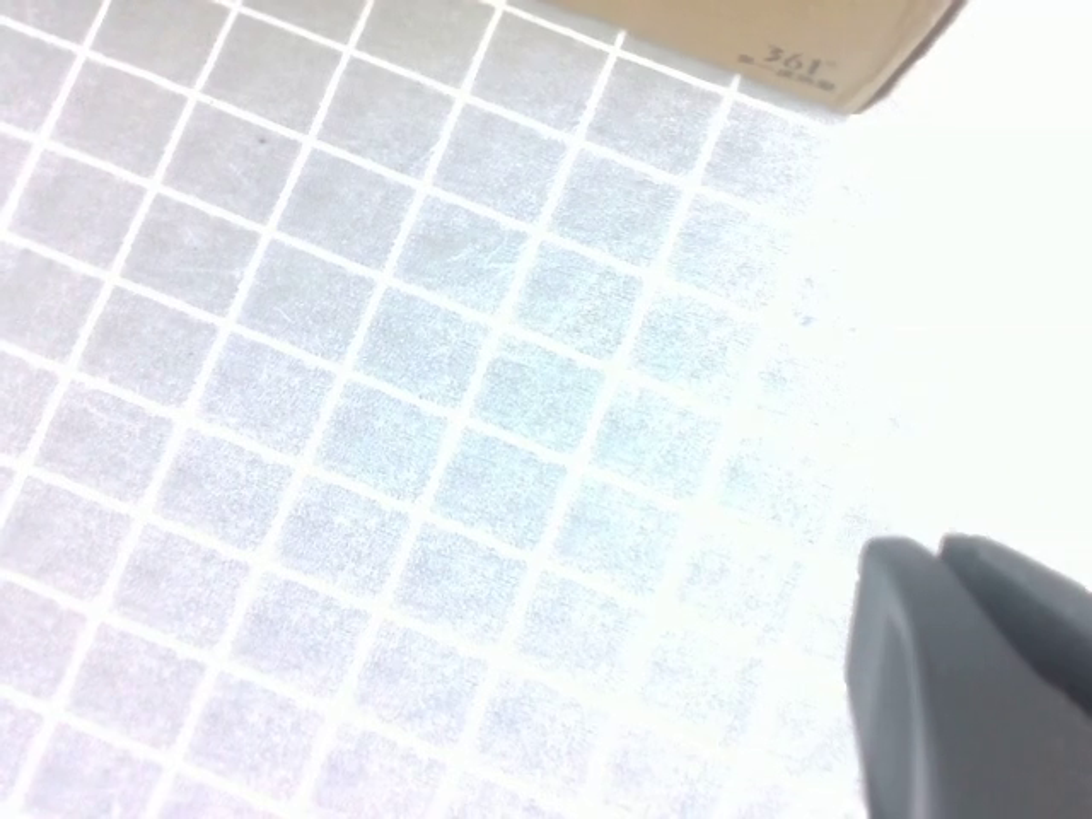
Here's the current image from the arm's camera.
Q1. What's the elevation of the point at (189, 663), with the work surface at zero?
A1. about 0.0 cm

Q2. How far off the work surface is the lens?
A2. about 38.8 cm

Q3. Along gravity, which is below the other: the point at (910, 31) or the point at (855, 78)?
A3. the point at (855, 78)

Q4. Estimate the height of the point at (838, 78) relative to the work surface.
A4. about 2.7 cm

